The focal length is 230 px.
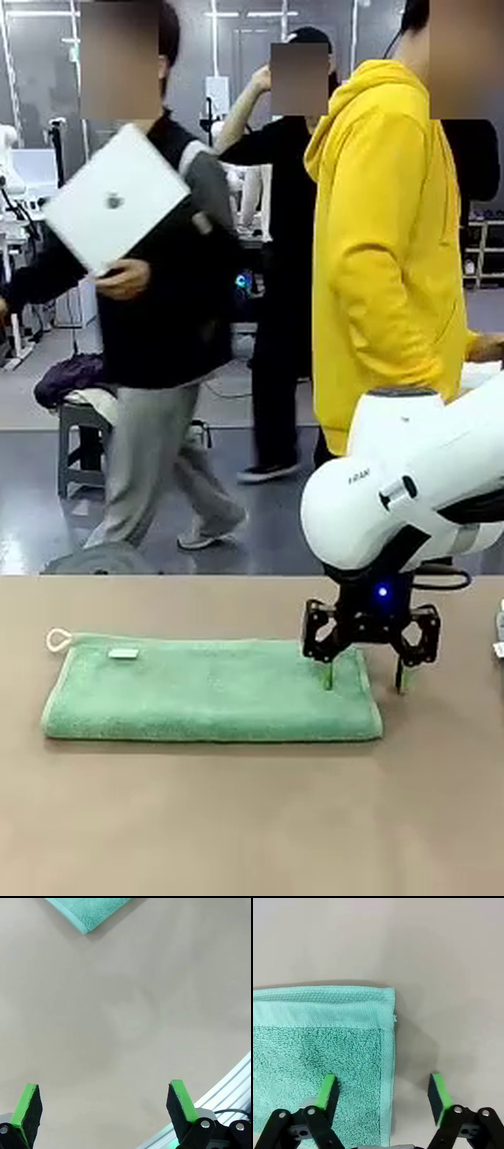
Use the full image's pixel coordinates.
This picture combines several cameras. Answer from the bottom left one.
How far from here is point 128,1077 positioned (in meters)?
0.312

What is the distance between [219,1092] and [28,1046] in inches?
16.04

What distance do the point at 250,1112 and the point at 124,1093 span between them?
0.376 metres

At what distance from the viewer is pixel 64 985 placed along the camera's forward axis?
288 millimetres

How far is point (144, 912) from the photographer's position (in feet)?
0.918

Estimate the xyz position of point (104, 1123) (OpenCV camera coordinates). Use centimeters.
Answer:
(-2.9, 15.0, 32.1)

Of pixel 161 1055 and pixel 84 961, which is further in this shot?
pixel 161 1055

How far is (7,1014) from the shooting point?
0.289 metres

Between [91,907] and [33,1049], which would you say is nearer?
[91,907]

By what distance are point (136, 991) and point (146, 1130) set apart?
0.211 m

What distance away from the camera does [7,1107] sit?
31.0 cm

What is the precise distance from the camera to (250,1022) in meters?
0.311

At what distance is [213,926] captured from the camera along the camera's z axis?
0.942 feet

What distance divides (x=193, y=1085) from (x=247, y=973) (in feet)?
0.596

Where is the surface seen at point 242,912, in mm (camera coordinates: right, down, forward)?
(178, -165, 286)

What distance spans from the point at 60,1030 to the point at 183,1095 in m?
0.216

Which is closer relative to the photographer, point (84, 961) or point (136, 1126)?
point (84, 961)

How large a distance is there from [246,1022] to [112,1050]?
20.2 cm

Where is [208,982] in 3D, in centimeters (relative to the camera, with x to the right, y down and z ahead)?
(11.5, -5.5, 29.9)

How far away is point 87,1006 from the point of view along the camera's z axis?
29.4cm

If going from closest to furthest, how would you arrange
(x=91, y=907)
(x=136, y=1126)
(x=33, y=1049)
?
(x=91, y=907) < (x=33, y=1049) < (x=136, y=1126)

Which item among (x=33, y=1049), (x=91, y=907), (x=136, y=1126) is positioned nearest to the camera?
(x=91, y=907)

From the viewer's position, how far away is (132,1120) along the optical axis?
1.059 feet
